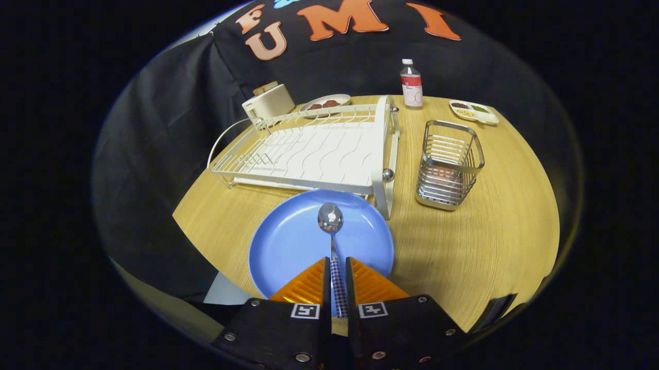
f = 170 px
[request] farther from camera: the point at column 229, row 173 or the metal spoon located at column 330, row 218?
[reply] The point at column 229, row 173.
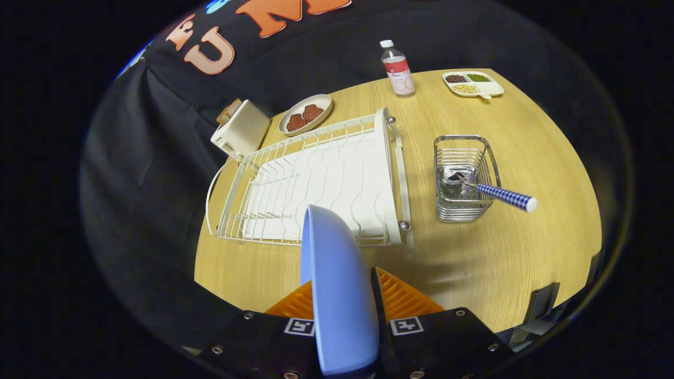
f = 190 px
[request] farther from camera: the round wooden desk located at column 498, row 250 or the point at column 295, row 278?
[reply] The point at column 295, row 278.
